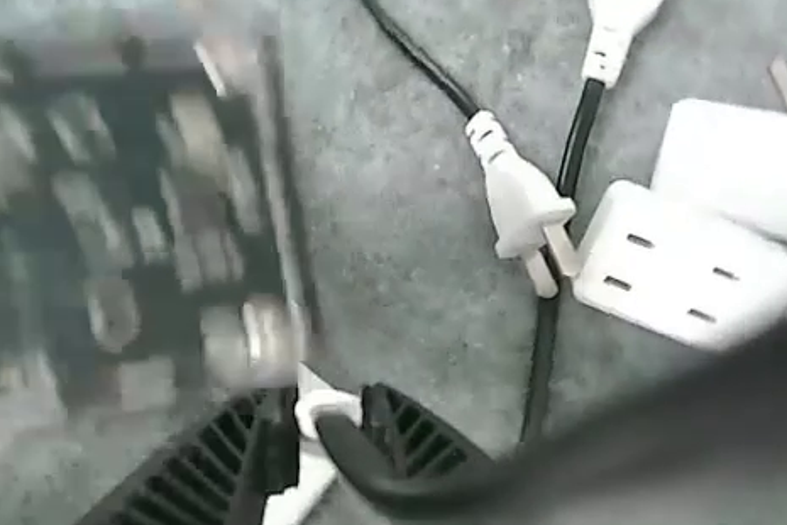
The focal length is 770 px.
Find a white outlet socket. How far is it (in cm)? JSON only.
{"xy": [687, 268], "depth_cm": 19.0}
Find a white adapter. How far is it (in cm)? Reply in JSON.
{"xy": [772, 161], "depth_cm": 18.7}
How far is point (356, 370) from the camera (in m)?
0.214
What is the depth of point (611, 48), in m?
0.210
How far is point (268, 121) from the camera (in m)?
0.223
